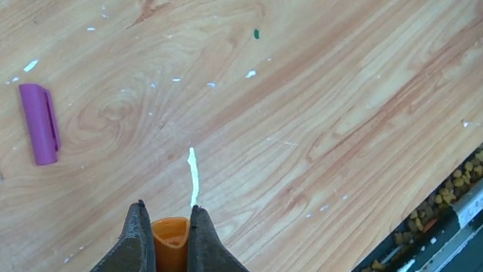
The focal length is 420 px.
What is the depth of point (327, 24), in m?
0.27
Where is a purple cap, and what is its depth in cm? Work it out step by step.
Location: (37, 101)
Endpoints: (33, 84), (49, 163)
Size in pixels = sqrt((49 - 33)^2 + (163 - 84)^2) = 81 px
True size ≈ 4.1 cm
Depth = focal length * true size / size in pixels = 420 * 4.1 / 81 = 21.3 cm
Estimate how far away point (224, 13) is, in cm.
25.2
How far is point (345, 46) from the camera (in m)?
0.27
